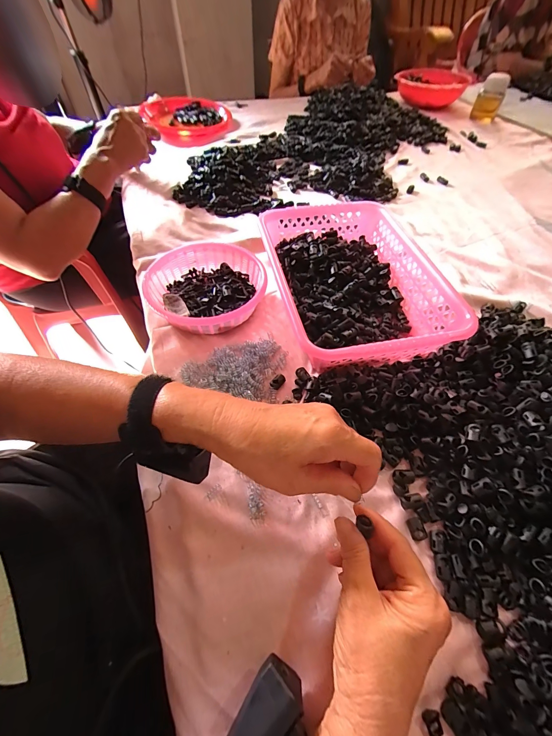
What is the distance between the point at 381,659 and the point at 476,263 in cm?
58.7

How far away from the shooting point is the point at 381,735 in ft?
0.565

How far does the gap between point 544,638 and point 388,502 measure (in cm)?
14.1

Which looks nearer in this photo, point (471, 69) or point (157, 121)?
point (157, 121)

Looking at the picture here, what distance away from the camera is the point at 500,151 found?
82.3cm

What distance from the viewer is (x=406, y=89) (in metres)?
0.985

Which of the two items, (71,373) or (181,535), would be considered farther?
(181,535)

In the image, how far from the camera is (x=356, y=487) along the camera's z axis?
24.0 cm

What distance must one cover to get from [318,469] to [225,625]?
0.154m

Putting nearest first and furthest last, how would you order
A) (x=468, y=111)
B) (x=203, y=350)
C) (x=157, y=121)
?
(x=203, y=350) → (x=157, y=121) → (x=468, y=111)

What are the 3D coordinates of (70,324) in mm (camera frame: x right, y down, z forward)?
(-502, -107, 739)

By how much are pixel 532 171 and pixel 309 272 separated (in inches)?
29.21

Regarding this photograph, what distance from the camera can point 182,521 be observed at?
0.296 meters

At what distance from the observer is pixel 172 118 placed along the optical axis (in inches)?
34.25

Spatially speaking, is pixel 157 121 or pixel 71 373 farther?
pixel 157 121

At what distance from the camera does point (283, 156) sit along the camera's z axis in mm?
759

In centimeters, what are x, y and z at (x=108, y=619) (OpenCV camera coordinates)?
(-14.5, 21.7, 26.2)

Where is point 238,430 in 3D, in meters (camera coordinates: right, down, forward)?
(-0.027, 0.045, 0.218)

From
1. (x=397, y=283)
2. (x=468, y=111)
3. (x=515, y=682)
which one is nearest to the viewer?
(x=515, y=682)

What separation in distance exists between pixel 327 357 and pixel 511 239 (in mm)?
527

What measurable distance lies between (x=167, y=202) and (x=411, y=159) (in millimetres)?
633

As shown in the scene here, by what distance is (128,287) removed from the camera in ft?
2.319

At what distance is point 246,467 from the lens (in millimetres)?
221
